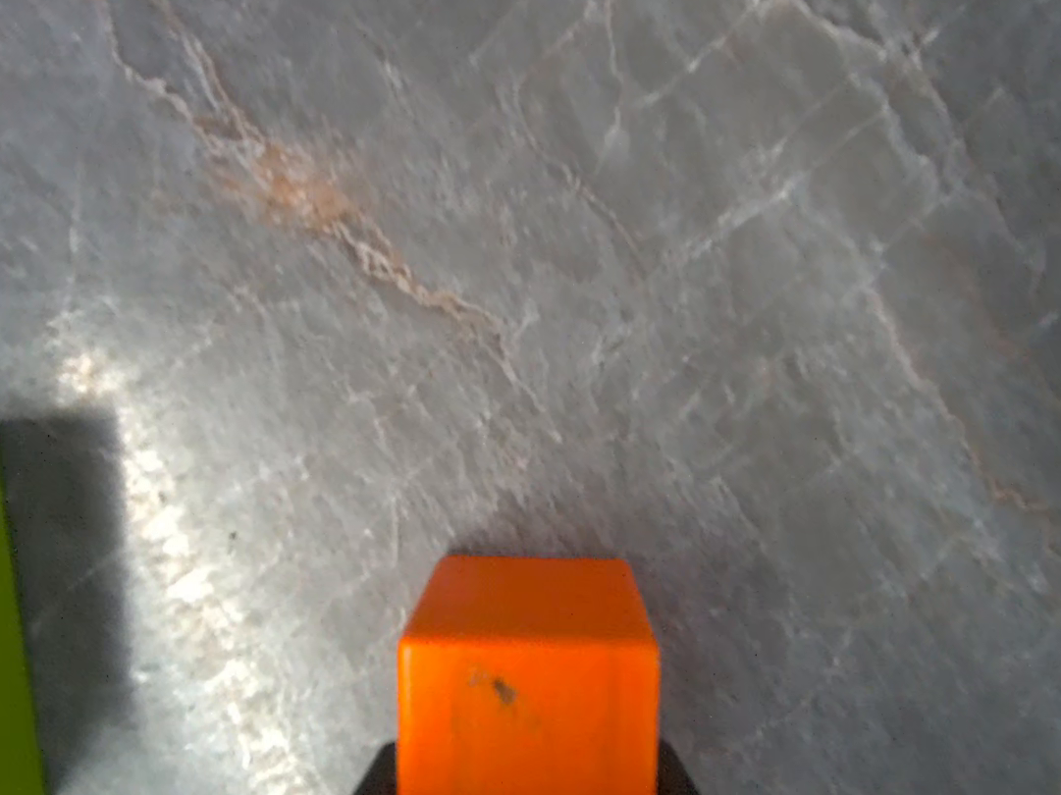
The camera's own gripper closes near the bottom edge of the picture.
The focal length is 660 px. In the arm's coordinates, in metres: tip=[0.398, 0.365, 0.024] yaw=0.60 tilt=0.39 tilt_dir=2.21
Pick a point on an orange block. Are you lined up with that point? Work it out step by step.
Orange block: pixel (522, 684)
Spot straight below the gripper: (517, 790)
Offset right in the picture ≈ 0.001 m
Offset up in the picture ≈ 0.024 m
Picture right, in the arm's axes = (cos(yaw), sin(yaw)) = (cos(0.60), sin(0.60)) = (0.825, 0.565)
Picture up, in the arm's axes = (-sin(yaw), cos(yaw)) = (-0.565, 0.825)
Move = offset right × picture right + offset up × picture up = 0.001 × (0.825, 0.565) + 0.024 × (-0.565, 0.825) = (-0.013, 0.020) m
New position = tip + move = (0.398, 0.365) + (-0.013, 0.020) = (0.385, 0.385) m
Distance to move = √((-0.013)² + 0.020²) = 0.024 m
Lined up (within 0.02 m)? 0.024 ≥ 0.02, so no
